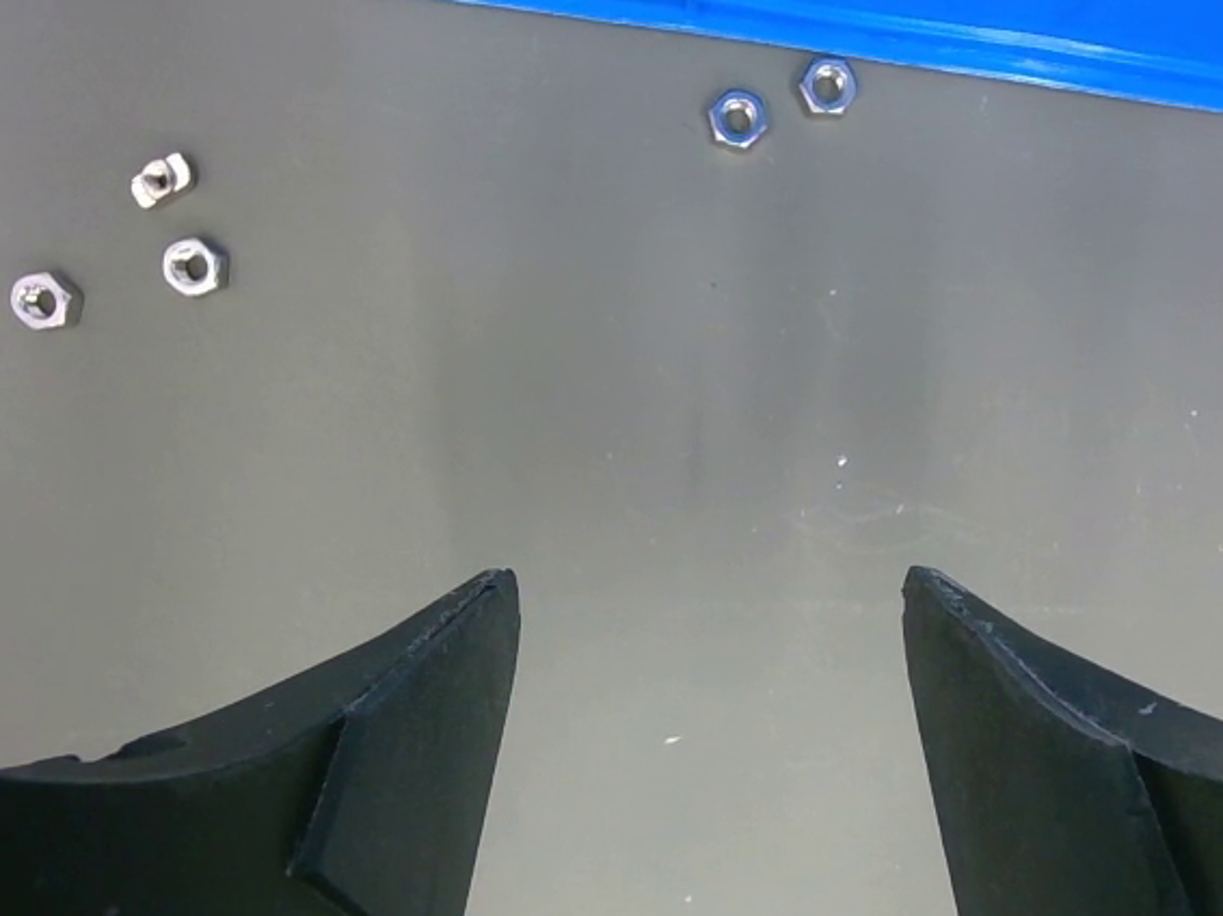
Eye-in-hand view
Suppose a gust pushed the hex nut at column 165, row 178 leftward in the camera's view. Would that bring it nearer to the small nut at column 737, row 113 side to side?

no

Once the picture is given a quarter turn to the right, is the hex nut at column 165, row 178 positioned lower or higher than the small nut at column 737, row 113?

higher

